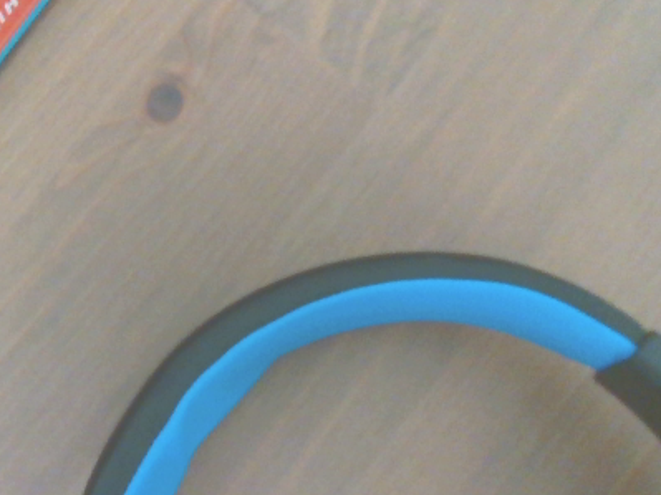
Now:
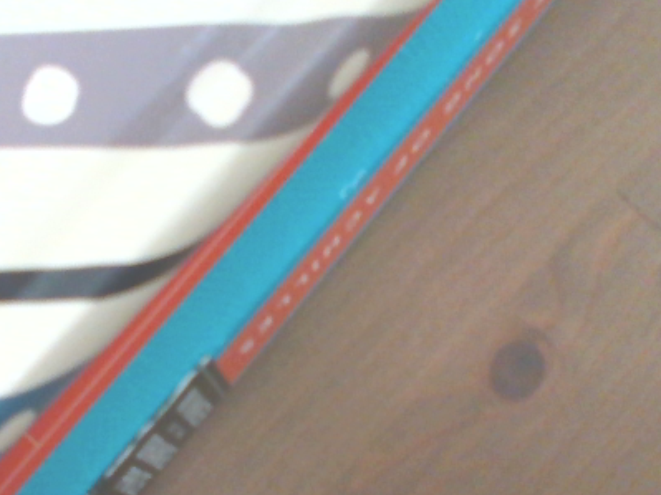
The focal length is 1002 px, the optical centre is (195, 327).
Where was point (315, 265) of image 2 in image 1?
[1, 17]
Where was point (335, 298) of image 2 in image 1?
[38, 61]
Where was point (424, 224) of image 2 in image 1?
[96, 8]
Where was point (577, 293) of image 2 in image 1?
[201, 49]
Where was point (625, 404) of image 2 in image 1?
[237, 120]
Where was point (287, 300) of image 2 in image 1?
out of view
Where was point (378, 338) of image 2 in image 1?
[69, 86]
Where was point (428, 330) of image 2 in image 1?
[103, 79]
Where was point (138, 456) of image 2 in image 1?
out of view
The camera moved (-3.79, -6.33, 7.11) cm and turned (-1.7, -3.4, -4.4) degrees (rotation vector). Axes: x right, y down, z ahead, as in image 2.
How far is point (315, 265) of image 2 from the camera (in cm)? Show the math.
Match in image 1: (1, 17)
Lens distortion: small
With the camera's turn undone = (1, 17) rotated by (1.7, 3.4, 4.4) degrees = (86, -25)
Shift in y = -25 − 265 = -290 px
Pixels from centre = -25 − 327 = -352 px
Depth = (focal length × move down − pixels from centre × move ahead) ÷ shift = (1002 × (-6.33) − (-352) × 7.11) ÷ (-290) = (-6342.66 − (-2502.72)) ÷ (-290) = -3839.94 ÷ (-290) = 13.2 cm
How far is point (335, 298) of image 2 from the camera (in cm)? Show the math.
Match in image 1: (38, 61)
Lens distortion: small
With the camera's turn undone = (38, 61) rotated by (1.7, 3.4, 4.4) degrees = (119, 22)
Shift in y = 22 − 298 = -276 px
Pixels from centre = 22 − 327 = -305 px
Depth = (focal length × move down − pixels from centre × move ahead) ÷ shift = (1002 × (-6.33) − (-305) × 7.11) ÷ (-276) = (-6342.66 − (-2168.55)) ÷ (-276) = -4174.11 ÷ (-276) = 15.1 cm
